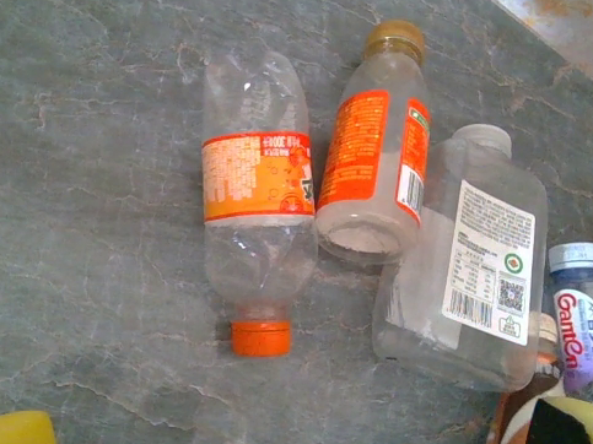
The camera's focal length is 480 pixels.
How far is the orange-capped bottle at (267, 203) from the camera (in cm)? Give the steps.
True size ≈ 5.6 cm
Edges: (202, 206), (313, 201)
Size in the image = √((313 − 202)² + (206 − 201)²) = 111 px
Distance = focal length × true size ÷ size in the image = 480 × 5.6 ÷ 111 = 24.2 cm
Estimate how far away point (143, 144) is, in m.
0.27
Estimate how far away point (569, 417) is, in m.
0.08
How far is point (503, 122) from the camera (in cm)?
38.7
